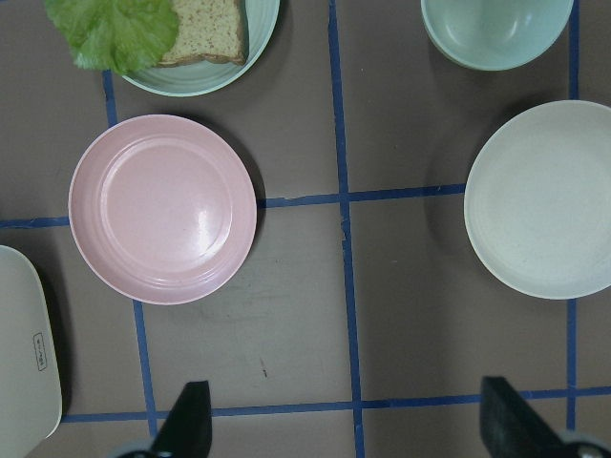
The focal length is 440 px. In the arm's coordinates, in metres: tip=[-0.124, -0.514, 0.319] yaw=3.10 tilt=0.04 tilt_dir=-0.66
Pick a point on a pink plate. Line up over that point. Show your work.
Pink plate: at (162, 205)
Going straight down, the gripper lands at: (331, 255)
Gap right in the image ≈ -0.184 m
Gap up in the image ≈ 0.059 m
Image right, in the arm's axes = (cos(yaw), sin(yaw)) = (cos(3.10), sin(3.10)) = (-0.999, 0.042)
Image up, in the arm's axes = (-sin(yaw), cos(yaw)) = (-0.042, -0.999)
Move = gap right × image right + gap up × image up = -0.184 × (-0.999, 0.042) + 0.059 × (-0.042, -0.999) = (0.181, -0.067) m
Goal = tip + move = (-0.124, -0.514) + (0.181, -0.067) = (0.057, -0.581) m
Length of the move = √(0.181² + (-0.067)²) = 0.193 m
Lined up before the move (within 0.02 m)? 0.193 ≥ 0.02, so no
